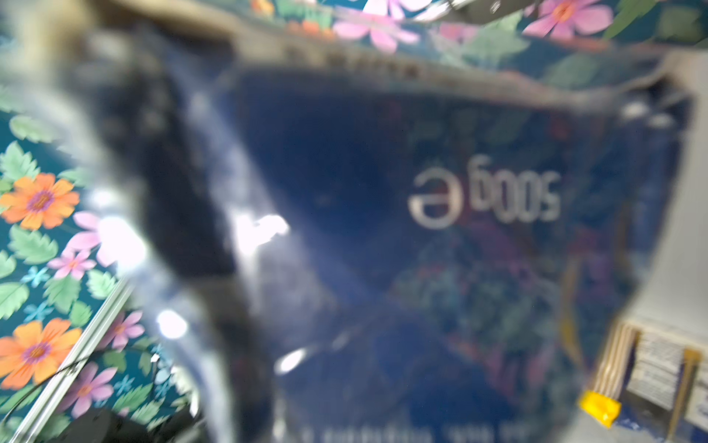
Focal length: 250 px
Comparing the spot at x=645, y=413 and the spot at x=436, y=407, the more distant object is the spot at x=645, y=413.
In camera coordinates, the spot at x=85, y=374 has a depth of 57 centimeters.
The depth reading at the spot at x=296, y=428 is 6 centimeters.
